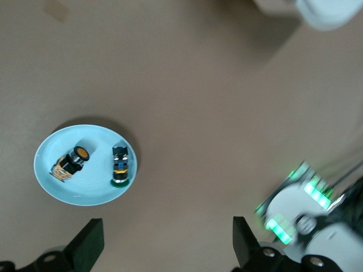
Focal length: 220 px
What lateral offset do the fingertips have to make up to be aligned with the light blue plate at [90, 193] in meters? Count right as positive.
-0.189
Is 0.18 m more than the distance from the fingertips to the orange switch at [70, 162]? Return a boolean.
False
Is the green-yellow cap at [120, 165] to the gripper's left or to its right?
left
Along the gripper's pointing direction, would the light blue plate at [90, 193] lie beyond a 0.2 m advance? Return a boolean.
True
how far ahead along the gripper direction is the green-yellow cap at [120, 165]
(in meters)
0.257
